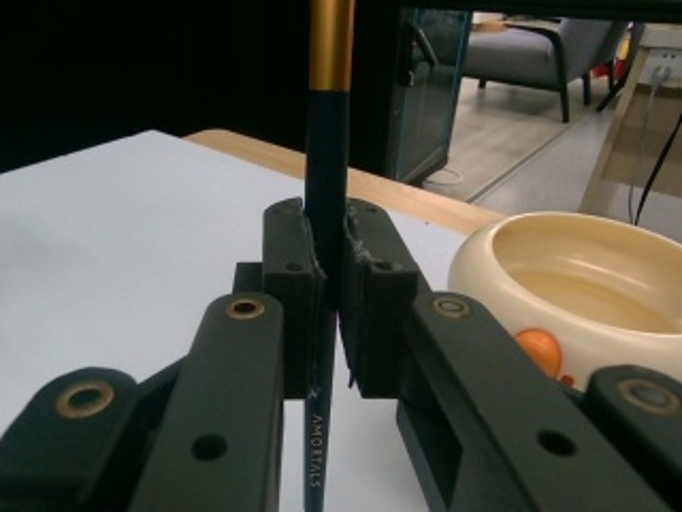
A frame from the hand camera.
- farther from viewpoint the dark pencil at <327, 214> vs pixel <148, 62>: pixel <148, 62>
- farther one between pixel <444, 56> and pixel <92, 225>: pixel <444, 56>
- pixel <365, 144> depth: 156 centimeters
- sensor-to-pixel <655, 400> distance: 6 centimeters
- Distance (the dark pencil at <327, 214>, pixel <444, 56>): 185 centimeters
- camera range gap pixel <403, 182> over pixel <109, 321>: 159 centimeters
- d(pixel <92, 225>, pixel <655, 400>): 41 centimeters
